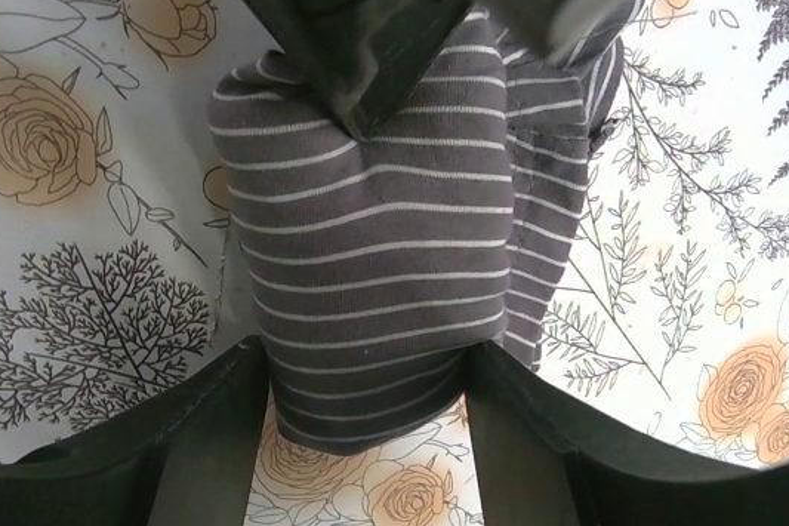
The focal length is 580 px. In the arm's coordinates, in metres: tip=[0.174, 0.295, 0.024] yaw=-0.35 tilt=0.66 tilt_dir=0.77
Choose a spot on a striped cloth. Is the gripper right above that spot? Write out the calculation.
Striped cloth: at (403, 248)
Spot straight below the gripper: (363, 348)
Gap right in the picture ≈ 0.001 m
Gap up in the picture ≈ 0.032 m
Picture right, in the arm's axes = (cos(yaw), sin(yaw)) = (cos(-0.35), sin(-0.35)) = (0.939, -0.343)
Picture up, in the arm's axes = (-sin(yaw), cos(yaw)) = (0.343, 0.939)
Move = gap right × picture right + gap up × picture up = 0.001 × (0.939, -0.343) + 0.032 × (0.343, 0.939) = (0.012, 0.030) m
New position = tip + move = (0.174, 0.295) + (0.012, 0.030) = (0.186, 0.325) m
Length of the move = √(0.012² + 0.030²) = 0.032 m
Lined up (within 0.02 m)? 0.032 ≥ 0.02, so no
